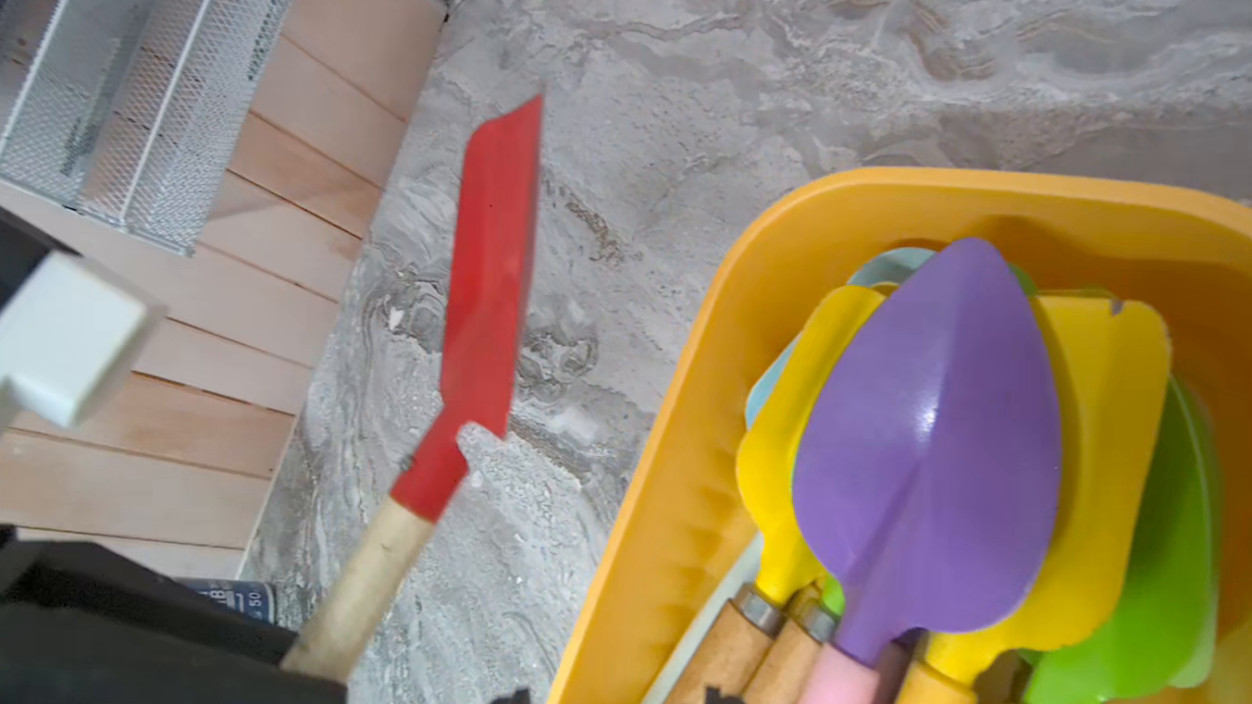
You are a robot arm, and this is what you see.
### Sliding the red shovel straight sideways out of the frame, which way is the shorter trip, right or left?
Left

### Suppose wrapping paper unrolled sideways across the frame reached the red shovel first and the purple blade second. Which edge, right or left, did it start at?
Left

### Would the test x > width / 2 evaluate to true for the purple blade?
Yes

